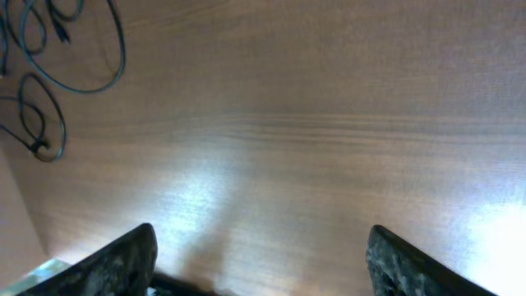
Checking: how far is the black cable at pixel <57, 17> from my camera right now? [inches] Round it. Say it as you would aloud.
nineteen inches
